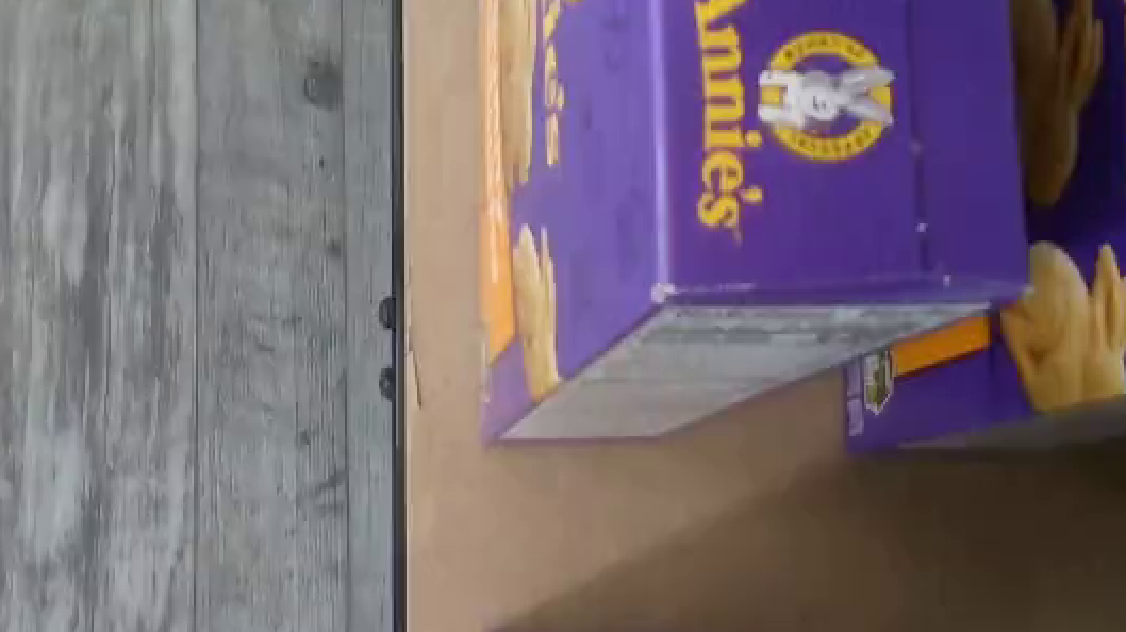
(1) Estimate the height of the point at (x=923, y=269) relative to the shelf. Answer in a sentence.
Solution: It's 0.201 metres up.
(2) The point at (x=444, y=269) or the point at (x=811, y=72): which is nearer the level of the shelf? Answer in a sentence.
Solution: The point at (x=444, y=269) is lower.
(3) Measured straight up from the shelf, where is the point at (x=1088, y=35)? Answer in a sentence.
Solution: Its height is 0.125 metres.
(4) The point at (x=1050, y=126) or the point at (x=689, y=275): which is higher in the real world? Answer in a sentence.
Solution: It's the point at (x=689, y=275).
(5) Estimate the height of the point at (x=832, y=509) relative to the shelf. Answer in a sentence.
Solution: Its height is 0.000 metres.
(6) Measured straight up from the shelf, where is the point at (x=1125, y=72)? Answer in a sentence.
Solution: Its height is 0.135 metres.
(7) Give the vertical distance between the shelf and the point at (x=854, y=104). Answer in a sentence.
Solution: It's 0.202 metres up.
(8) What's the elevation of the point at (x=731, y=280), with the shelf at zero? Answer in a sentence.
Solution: It's 0.201 metres up.
